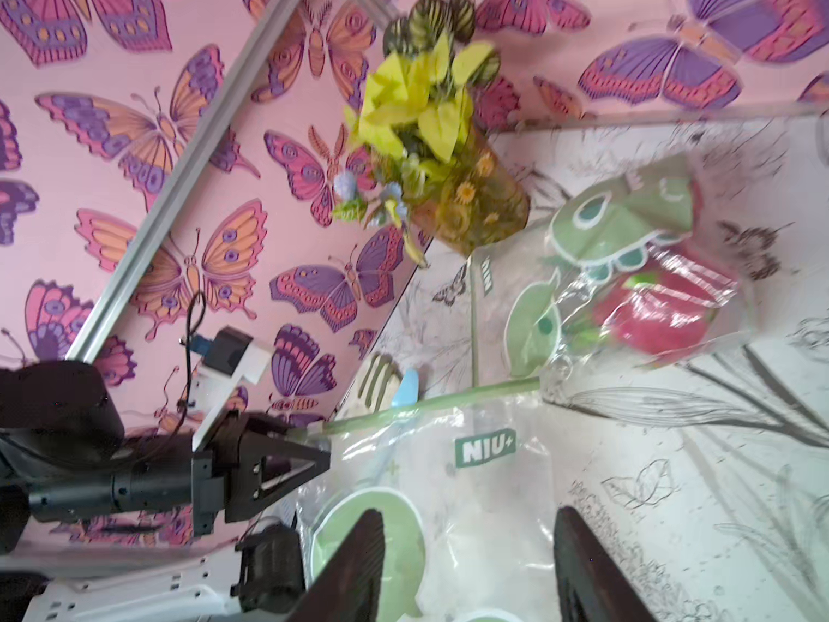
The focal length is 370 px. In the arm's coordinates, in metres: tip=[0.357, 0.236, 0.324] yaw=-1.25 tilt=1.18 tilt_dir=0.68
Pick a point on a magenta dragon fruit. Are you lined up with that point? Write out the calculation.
Magenta dragon fruit: pixel (660, 317)
Going straight down, the gripper lands at: (716, 569)
Gap right in the image ≈ 0.028 m, after correcting for the viewing angle (in raw pixels, the point is left of the landing spot)
Gap up in the image ≈ 0.170 m
Image right, in the arm's axes = (cos(yaw), sin(yaw)) = (cos(-1.25), sin(-1.25)) = (0.315, -0.949)
Image up, in the arm's axes = (-sin(yaw), cos(yaw)) = (0.949, 0.315)
Move = gap right × image right + gap up × image up = 0.028 × (0.315, -0.949) + 0.170 × (0.949, 0.315) = (0.170, 0.027) m
Goal = tip + move = (0.357, 0.236) + (0.170, 0.027) = (0.527, 0.263) m
Distance to move = √(0.170² + 0.027²) = 0.172 m
Lined up (within 0.02 m)? 0.172 ≥ 0.02, so no
